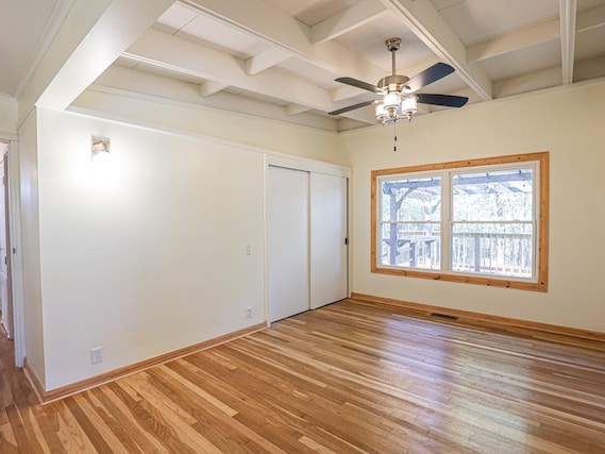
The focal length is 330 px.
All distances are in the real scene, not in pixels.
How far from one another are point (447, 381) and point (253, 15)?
3202 millimetres

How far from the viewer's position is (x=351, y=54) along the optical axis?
316 cm

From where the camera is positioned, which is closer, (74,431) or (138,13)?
(138,13)

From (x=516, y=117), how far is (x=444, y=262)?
2.04m

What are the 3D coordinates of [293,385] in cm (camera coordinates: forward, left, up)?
(278, 7, -133)

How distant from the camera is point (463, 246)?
446 cm

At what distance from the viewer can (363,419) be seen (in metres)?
2.29

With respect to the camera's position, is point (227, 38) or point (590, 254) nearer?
point (227, 38)

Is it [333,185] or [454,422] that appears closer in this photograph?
[454,422]

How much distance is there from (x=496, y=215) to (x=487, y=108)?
1.36 metres

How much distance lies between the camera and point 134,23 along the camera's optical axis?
1.57 metres

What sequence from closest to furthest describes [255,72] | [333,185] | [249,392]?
1. [249,392]
2. [255,72]
3. [333,185]

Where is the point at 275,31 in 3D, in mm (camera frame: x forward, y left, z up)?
(2430, 192, 1432)

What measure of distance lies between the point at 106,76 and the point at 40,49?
27.8 inches

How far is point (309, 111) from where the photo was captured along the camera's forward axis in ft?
15.9

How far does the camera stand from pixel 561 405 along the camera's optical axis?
7.69ft

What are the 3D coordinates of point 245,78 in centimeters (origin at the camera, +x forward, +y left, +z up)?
(328, 56, 147)

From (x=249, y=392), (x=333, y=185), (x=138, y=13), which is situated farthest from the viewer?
(x=333, y=185)

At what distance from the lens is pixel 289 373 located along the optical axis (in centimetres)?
298

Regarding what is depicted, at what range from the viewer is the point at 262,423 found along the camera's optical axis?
2288mm

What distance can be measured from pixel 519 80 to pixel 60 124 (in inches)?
188

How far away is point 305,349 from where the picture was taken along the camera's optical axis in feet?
11.5

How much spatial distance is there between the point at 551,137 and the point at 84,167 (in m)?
4.81
